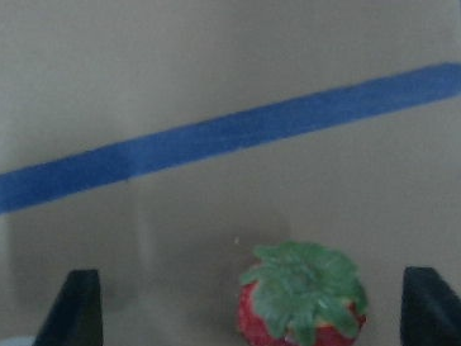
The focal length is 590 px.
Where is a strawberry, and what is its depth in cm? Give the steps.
Position in the image: (302, 303)
Edge pixels: (240, 300), (365, 312)
Apparent size = √((365 − 240)² + (312 − 300)²) = 126 px
Real size ≈ 3.0 cm
Depth = focal length × real size ÷ apparent size = 590 × 3.0 ÷ 126 = 14.0 cm
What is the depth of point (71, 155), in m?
0.147
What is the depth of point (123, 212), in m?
0.153
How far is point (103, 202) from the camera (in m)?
0.151
